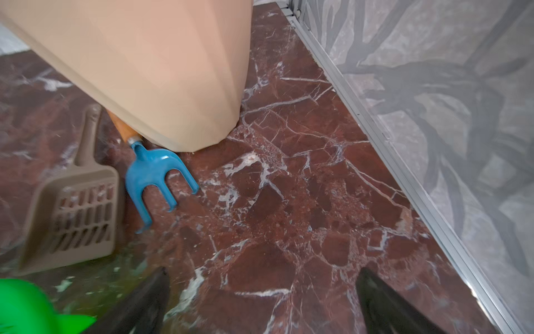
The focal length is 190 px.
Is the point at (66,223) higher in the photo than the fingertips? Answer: yes
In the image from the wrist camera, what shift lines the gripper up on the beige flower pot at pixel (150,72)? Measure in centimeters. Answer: left by 7.8; up by 8.5
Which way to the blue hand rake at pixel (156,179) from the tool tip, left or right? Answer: left
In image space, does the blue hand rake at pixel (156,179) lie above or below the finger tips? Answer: above
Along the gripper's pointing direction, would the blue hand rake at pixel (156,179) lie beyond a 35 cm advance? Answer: no
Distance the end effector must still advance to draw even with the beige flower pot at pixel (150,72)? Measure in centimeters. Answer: 8.0
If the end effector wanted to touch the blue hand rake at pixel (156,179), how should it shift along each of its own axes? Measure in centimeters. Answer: left by 13.5; down by 3.0; forward by 14.3
